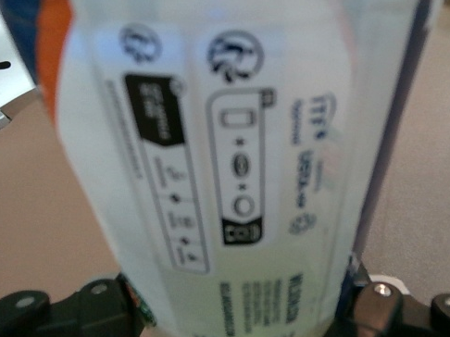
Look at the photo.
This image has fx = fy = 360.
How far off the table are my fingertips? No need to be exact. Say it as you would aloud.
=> Six centimetres.
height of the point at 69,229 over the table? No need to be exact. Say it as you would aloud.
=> Zero centimetres.
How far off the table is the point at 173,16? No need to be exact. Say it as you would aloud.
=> Nineteen centimetres.
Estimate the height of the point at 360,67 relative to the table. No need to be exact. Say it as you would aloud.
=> Eighteen centimetres.
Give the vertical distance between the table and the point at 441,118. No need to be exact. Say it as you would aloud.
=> Zero centimetres.
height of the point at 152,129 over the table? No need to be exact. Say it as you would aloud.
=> Seventeen centimetres.
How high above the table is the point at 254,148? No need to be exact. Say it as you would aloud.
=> Seventeen centimetres.
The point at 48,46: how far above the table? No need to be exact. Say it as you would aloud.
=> Nineteen centimetres.
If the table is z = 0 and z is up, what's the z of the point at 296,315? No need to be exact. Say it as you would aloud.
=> Twelve centimetres.
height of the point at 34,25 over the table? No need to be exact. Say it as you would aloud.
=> Nineteen centimetres.
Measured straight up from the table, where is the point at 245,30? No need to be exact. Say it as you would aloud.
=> Nineteen centimetres.
